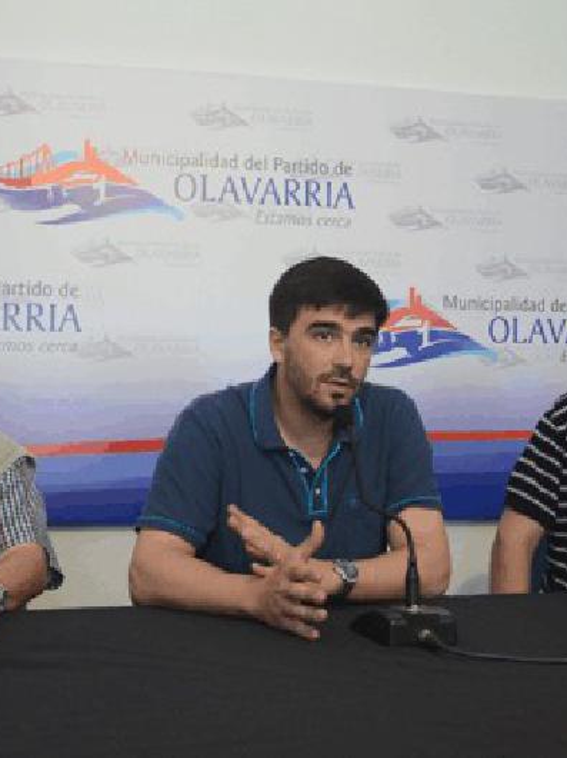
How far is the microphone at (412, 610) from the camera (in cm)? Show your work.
Edge pixels: (340, 409), (452, 646)
Physical span parallel to the image plane ≈ 34.7 cm
Span in the image = √((452 − 340)² + (646 − 409)²) = 262 px
Focal length ≈ 1010 px
Distance from the camera = focal length × physical span / span in the image = 1010 × 34.7 / 262 = 133.8 cm
